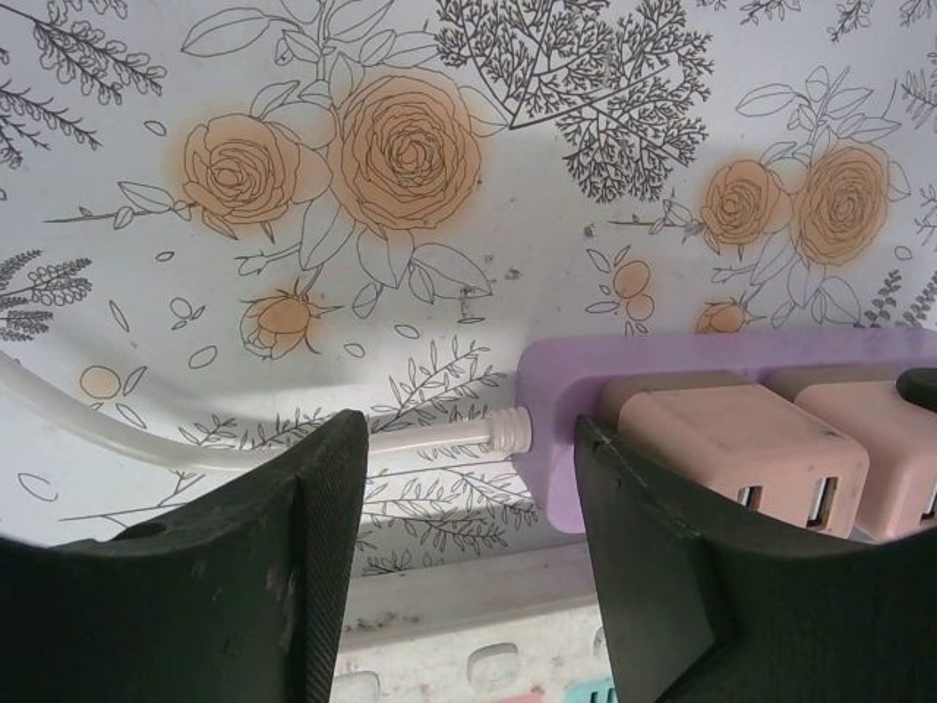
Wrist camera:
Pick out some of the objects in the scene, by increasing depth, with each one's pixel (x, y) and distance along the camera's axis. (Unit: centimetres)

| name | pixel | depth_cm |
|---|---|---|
| pink power plug | [729, 434] | 11.5 |
| purple power strip | [560, 381] | 14.8 |

